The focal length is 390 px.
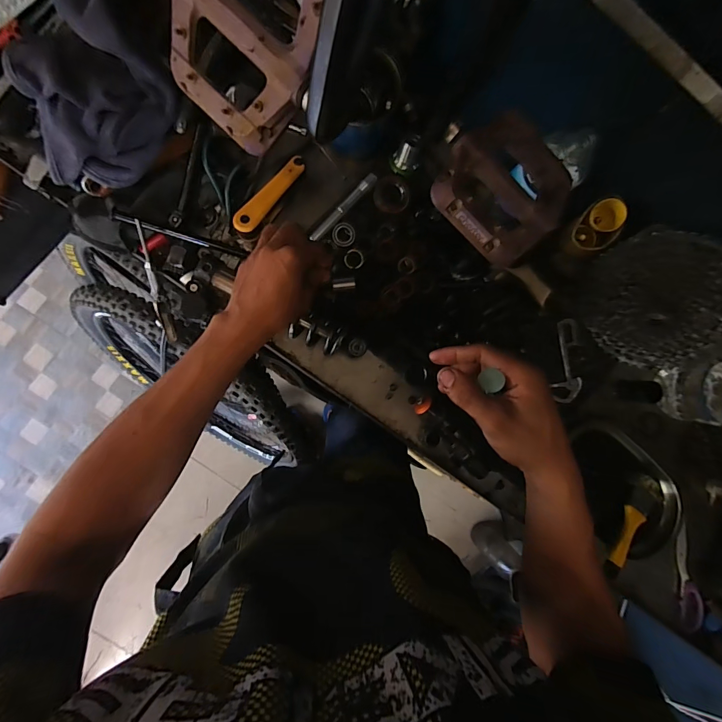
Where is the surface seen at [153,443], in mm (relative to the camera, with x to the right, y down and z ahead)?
(-177, 70, 342)

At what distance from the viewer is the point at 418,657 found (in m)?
0.230

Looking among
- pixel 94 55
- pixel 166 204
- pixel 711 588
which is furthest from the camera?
pixel 711 588

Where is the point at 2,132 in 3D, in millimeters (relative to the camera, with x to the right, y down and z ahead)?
(-453, -291, 503)

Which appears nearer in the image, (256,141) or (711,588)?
(256,141)

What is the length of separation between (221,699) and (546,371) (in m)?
0.526

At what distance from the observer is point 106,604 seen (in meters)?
1.166

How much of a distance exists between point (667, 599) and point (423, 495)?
3.042 feet

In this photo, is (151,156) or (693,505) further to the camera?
(693,505)

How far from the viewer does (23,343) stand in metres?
1.294

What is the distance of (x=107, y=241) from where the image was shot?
1.588ft

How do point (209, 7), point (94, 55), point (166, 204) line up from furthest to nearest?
1. point (166, 204)
2. point (94, 55)
3. point (209, 7)

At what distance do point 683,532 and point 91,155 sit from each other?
95.0 cm

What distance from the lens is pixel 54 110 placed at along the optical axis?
0.413 meters

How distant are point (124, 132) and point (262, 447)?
0.950 m

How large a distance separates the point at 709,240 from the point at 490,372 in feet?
1.157

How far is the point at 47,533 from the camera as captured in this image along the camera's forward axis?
292 millimetres

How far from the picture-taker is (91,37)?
389 mm

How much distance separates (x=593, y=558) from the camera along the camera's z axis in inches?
13.06

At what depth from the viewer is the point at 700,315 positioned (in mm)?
464

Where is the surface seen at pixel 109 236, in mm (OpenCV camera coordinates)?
(-304, -153, 480)

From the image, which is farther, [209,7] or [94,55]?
[94,55]

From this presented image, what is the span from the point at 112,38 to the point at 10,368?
1.300 meters
